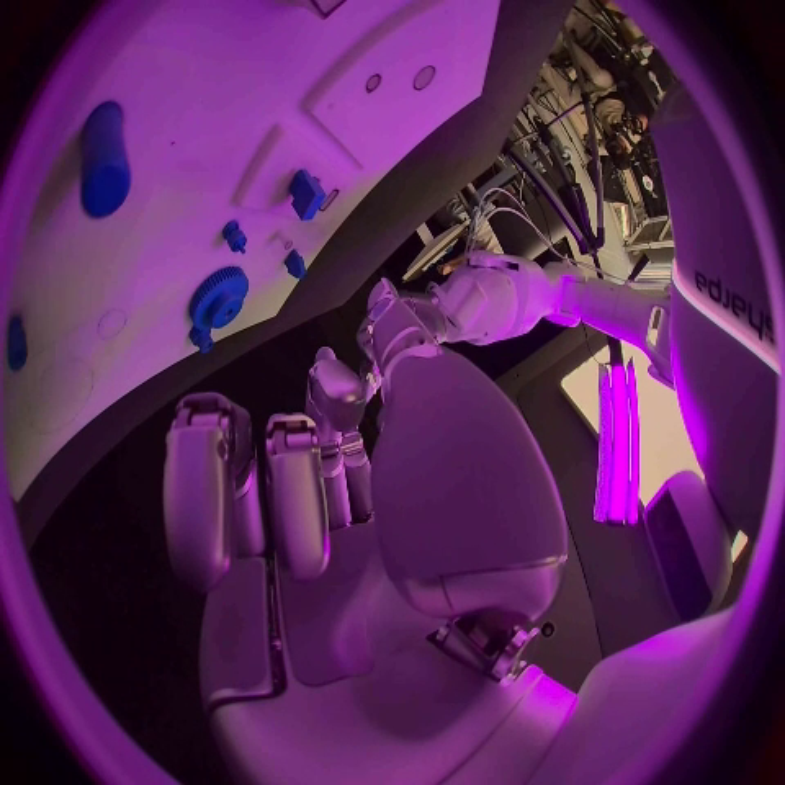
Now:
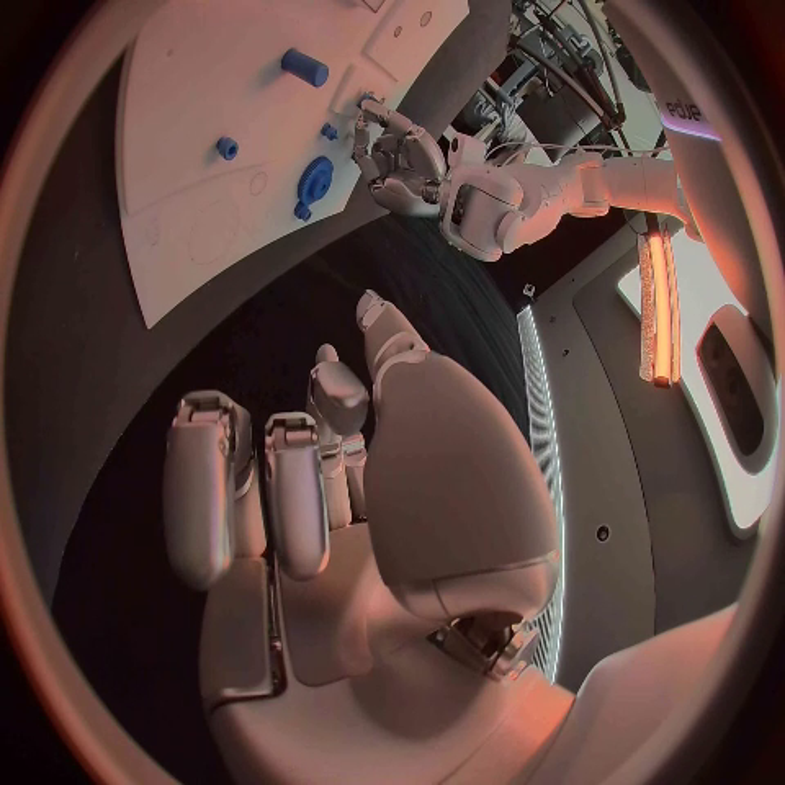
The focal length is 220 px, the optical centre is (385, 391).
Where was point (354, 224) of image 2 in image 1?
[293, 323]
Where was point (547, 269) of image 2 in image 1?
[493, 363]
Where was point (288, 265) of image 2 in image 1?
[197, 379]
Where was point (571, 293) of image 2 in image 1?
[516, 389]
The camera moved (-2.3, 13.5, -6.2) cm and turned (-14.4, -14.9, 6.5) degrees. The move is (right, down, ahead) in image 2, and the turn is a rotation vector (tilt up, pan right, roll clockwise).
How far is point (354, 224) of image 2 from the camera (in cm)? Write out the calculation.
Same point in image 1: (293, 323)
Lens distortion: too large to triangulate
Depth ≈ 52.4 cm
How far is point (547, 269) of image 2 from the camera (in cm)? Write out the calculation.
Same point in image 1: (493, 363)
Lens distortion: too large to triangulate
Depth ≈ 235.9 cm
